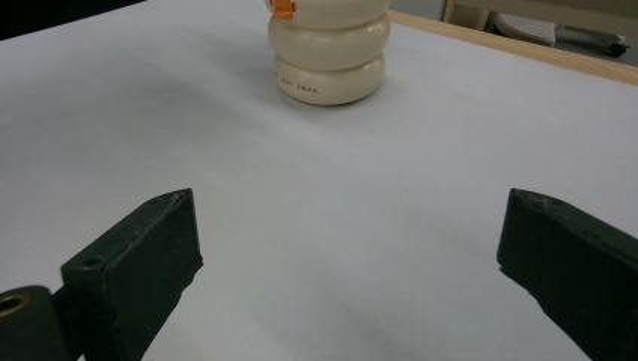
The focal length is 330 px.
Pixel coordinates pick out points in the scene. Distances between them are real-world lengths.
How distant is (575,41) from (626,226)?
1960 mm

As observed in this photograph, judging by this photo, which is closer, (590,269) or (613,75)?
(590,269)

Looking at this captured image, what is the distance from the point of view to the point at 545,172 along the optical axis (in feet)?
0.742

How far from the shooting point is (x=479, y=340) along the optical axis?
15.1cm

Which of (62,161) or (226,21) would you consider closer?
(62,161)

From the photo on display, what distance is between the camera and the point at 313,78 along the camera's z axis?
266 mm

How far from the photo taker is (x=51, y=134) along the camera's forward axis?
27.1cm

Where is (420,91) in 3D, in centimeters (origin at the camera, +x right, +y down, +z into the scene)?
(9.6, -8.4, 30.4)

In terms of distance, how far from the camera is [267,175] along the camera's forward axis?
9.13 inches

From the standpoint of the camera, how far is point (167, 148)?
255mm

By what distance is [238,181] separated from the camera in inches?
9.00

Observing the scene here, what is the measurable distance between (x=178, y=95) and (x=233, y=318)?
0.231m

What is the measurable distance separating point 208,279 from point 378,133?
0.165 m

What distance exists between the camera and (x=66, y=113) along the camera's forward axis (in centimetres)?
29.2

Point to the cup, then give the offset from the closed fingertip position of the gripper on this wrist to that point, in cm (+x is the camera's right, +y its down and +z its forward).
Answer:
[331,51], offset (0.2, -10.7, 13.5)

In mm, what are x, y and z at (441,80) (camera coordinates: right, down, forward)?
(121, -98, 317)

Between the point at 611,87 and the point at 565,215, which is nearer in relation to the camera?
the point at 565,215

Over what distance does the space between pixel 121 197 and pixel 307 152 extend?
5.22 inches
